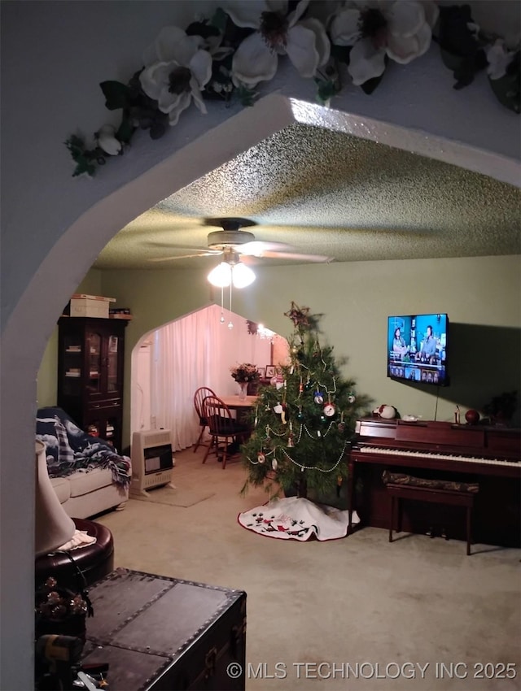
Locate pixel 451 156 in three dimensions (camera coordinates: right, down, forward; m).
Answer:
(0.30, -0.29, 0.87)

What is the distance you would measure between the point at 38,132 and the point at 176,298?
4800 millimetres

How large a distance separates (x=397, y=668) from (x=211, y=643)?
1.59 meters

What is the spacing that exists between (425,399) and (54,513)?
3.95 m

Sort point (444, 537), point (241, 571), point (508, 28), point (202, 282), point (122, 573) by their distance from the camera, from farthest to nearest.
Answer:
1. point (202, 282)
2. point (444, 537)
3. point (241, 571)
4. point (122, 573)
5. point (508, 28)

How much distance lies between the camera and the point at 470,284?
4.72m

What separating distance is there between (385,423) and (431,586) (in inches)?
54.0

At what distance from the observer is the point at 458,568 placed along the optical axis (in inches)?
155

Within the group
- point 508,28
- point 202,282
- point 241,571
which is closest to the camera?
point 508,28

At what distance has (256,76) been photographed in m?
0.87

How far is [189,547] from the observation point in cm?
421

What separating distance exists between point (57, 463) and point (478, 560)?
3.43 meters

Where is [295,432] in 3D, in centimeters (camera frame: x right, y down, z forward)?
(30, 74, 474)

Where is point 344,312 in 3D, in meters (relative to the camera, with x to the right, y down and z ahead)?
(0.78, -0.31, 5.19)

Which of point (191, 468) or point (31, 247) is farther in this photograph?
point (191, 468)

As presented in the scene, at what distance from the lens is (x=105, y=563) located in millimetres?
2541

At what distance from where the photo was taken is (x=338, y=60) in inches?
33.4

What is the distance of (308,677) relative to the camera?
8.80ft

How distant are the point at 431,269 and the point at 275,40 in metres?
4.26

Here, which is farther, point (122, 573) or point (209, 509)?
point (209, 509)

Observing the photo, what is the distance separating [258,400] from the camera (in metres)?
5.03

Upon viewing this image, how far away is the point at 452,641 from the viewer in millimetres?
2986

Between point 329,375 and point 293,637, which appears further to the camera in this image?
point 329,375
